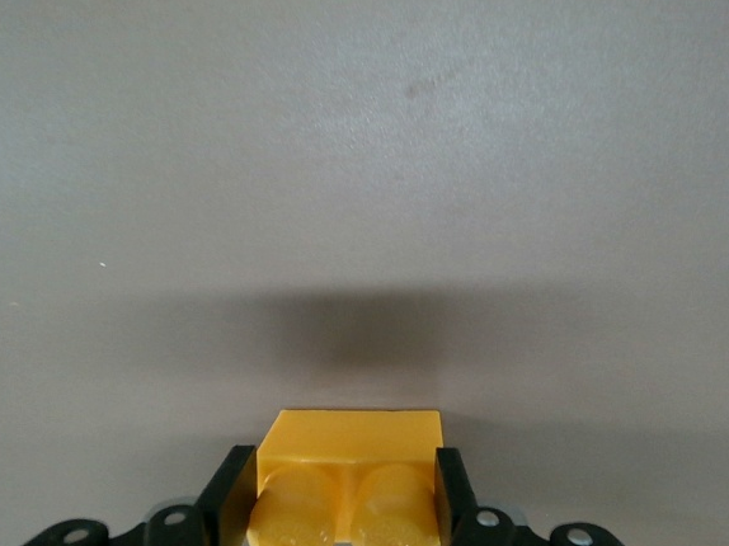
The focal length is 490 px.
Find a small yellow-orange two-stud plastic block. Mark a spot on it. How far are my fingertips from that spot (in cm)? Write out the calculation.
Where the fingertips would meet: at (345, 472), depth ~ 16.4 cm
Small yellow-orange two-stud plastic block: at (344, 476), depth ~ 15.2 cm
Ahead = object depth - fingertip depth = 15.2 - 16.4 = -1.2 cm
Right of the fingertips ~ 0.1 cm
Down from the fingertips ~ -0.3 cm
Distance = sqrt(ahead**2 + right**2 + down**2) = sqrt((-1.2)**2 + 0.1**2 + (-0.3)**2) = 1.2 cm
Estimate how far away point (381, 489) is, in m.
0.144
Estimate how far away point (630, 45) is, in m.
0.164
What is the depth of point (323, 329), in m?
0.186
